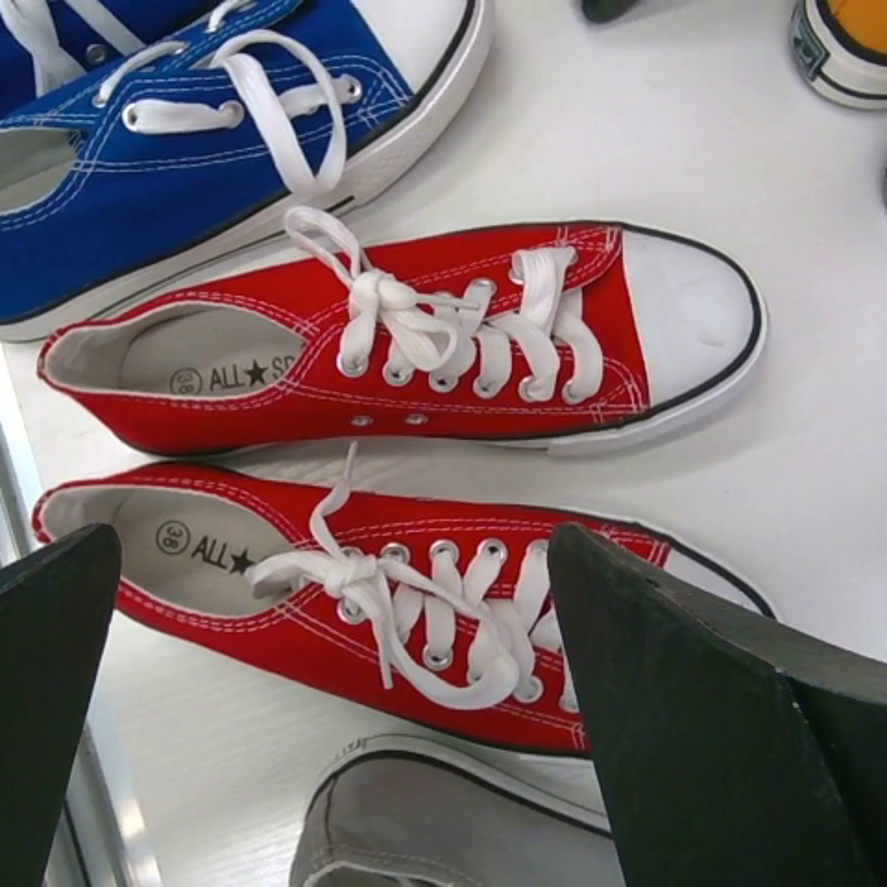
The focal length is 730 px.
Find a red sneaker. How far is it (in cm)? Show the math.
Position in the image: (584, 337)
Opposite edges: (55, 335), (763, 325)
Size in pixels = √((763 − 55)² + (335 − 325)²) = 708 px
Physical size ≈ 23.8 cm
Distance = focal length × physical size / size in pixels = 730 × 23.8 / 708 = 24.5 cm
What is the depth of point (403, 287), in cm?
22.7
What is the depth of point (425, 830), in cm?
22.7
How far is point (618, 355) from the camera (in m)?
0.246
